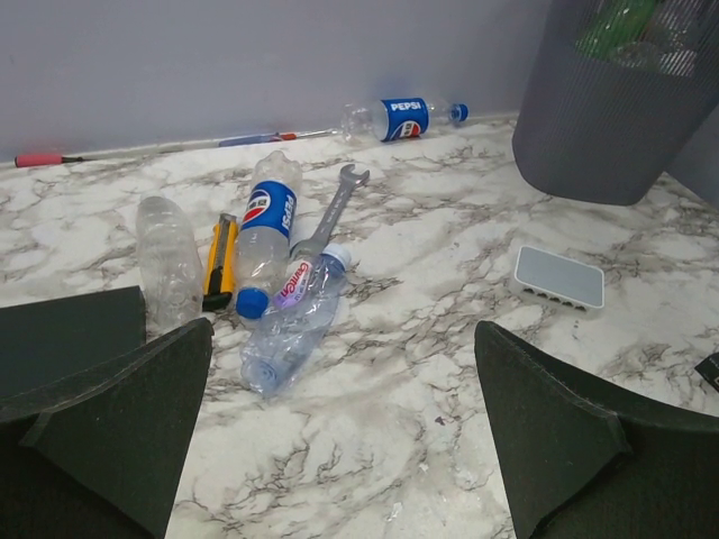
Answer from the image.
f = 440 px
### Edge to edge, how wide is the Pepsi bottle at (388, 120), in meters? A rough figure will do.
0.06 m

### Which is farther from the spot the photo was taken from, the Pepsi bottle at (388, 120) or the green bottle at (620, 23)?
the Pepsi bottle

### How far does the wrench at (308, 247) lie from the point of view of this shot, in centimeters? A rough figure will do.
53 cm

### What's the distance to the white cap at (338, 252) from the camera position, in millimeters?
478 mm

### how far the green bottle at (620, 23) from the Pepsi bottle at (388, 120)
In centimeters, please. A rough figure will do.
32 cm

